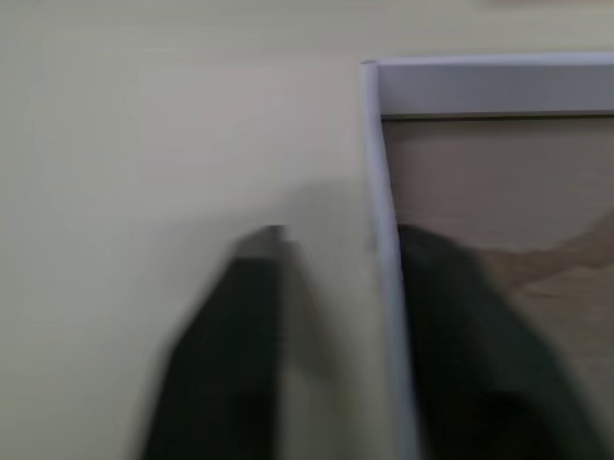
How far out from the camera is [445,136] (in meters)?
0.115

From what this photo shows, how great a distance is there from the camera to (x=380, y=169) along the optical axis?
0.104 metres

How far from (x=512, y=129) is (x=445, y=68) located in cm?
2.3

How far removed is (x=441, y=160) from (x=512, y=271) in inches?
1.13

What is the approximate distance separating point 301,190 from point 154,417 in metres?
0.063

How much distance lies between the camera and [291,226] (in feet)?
0.360

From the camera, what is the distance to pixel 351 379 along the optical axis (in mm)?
93

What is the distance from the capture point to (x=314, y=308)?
0.100 meters

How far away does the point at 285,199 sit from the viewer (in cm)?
11.3

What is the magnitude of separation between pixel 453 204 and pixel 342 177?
0.026 metres

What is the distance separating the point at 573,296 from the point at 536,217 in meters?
0.018

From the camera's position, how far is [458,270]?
7.4cm

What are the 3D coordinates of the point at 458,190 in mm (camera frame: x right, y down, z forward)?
(33, -9, 110)

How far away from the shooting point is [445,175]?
0.112m

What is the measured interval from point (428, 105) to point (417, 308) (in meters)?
0.056

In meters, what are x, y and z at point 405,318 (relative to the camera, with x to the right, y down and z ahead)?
(0.015, 0.014, 0.079)

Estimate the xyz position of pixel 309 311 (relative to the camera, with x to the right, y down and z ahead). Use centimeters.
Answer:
(0.0, 1.6, 10.0)

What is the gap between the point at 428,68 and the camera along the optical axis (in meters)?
0.106
